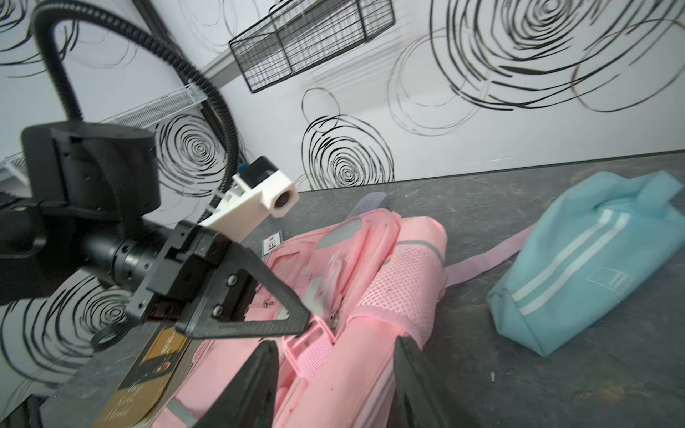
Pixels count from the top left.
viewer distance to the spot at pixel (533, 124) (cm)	45.6
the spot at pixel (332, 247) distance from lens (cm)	32.6
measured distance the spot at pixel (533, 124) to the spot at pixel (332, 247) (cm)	45.1
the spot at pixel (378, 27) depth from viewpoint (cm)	45.6
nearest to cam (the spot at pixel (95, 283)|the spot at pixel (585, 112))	spot at pixel (585, 112)
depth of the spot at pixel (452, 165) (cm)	57.2
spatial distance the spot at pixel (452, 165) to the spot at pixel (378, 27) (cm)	32.1
